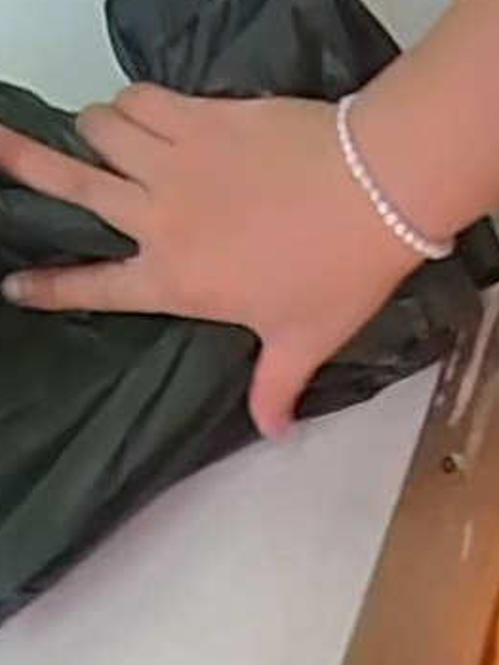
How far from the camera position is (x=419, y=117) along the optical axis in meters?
0.388

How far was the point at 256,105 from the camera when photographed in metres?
0.425

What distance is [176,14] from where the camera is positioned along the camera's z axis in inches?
17.53

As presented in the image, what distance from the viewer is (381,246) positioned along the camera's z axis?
0.413 metres

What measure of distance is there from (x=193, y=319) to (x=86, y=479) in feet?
0.225

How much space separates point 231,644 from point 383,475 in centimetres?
9.2

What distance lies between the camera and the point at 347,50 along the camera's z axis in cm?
43.1

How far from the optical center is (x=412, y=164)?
0.394 metres

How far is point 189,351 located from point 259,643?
121 mm

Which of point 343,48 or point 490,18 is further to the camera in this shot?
point 343,48

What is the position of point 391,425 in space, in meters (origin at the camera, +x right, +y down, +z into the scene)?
(0.057, 0.038, 0.511)

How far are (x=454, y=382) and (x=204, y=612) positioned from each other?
0.142 meters

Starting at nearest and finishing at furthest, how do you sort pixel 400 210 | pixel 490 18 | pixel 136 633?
pixel 490 18 → pixel 400 210 → pixel 136 633

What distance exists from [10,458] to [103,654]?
0.318 ft

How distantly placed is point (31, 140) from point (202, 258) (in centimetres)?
7.3

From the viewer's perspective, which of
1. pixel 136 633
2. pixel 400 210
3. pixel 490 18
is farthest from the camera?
pixel 136 633

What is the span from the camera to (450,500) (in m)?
0.508

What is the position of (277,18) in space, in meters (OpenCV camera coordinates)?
(0.009, -0.103, 0.411)

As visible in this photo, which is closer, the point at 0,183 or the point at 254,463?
the point at 0,183

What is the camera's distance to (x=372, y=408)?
0.511 meters

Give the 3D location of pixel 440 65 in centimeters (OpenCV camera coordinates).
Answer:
(5.7, -8.1, 38.2)

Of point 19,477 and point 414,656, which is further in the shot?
point 414,656

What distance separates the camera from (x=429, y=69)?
15.23 inches
